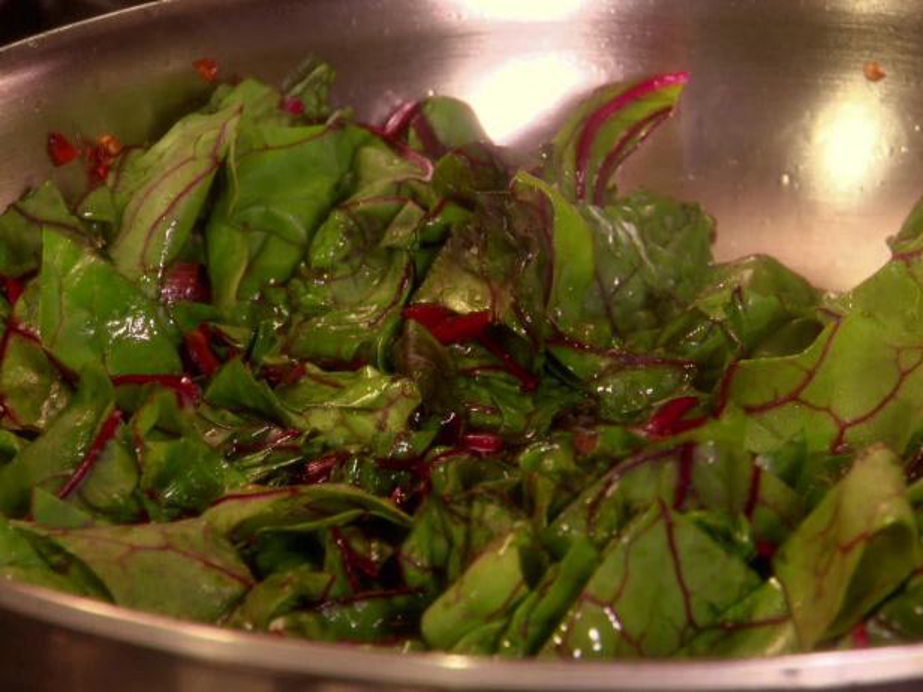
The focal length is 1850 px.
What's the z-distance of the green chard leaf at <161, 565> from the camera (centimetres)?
Roughly 44.4 centimeters.
